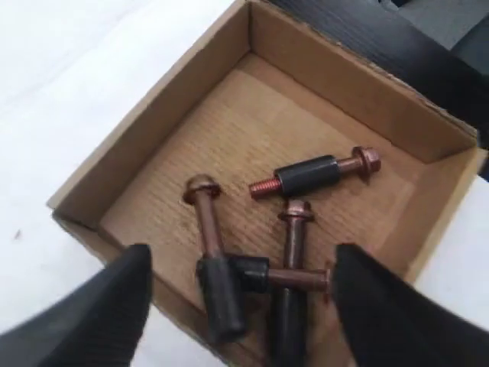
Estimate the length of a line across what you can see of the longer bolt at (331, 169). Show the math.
Physical size ≈ 7.4 cm
Opposite edges: (249, 187), (380, 159)
Size in the image = √((380 − 249)² + (187 − 159)²) = 134 px
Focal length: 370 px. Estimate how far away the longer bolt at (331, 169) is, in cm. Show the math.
Distance from the camera = focal length × physical size ÷ size in the image = 370 × 7.4 ÷ 134 = 20.4 cm
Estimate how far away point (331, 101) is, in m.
0.23
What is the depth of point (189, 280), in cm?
19.9
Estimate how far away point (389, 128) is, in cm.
22.0
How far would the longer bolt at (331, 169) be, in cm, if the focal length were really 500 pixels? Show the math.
Distance from the camera = focal length × physical size ÷ size in the image = 500 × 7.4 ÷ 134 = 27.6 cm
